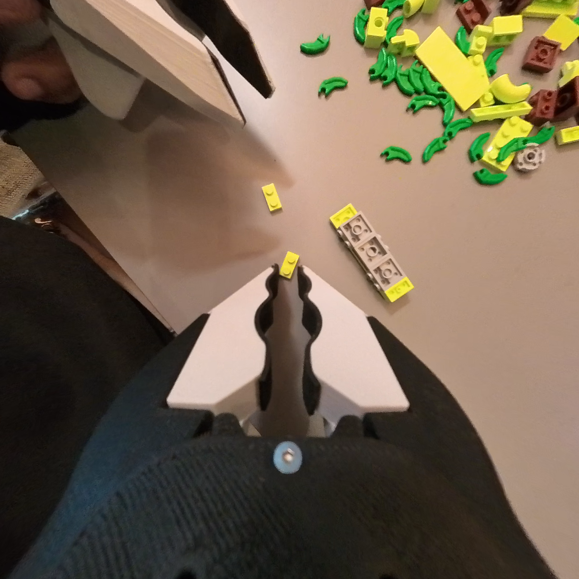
### So how much further back is the counter at pixel x=439, y=345 than the spot at pixel x=220, y=547, then, in inches? Tell me briefly.
That's about 4.7 inches.

### Need depth of the small lime plate at pixel x=289, y=264 from the camera. (in inches) Tell me briefly.
Roughly 6.2 inches from the viewpoint.

### Report the depth value at the spot at pixel x=458, y=394. (in inches) Tell me briefly.
Maybe 6.2 inches.

### How far from the camera would you say the spot at pixel x=517, y=431 is, in inches? Tell me briefly.
Around 6.2 inches.

### The spot at pixel x=560, y=91 — depth, in inches? Tell me briefly.
About 5.7 inches.

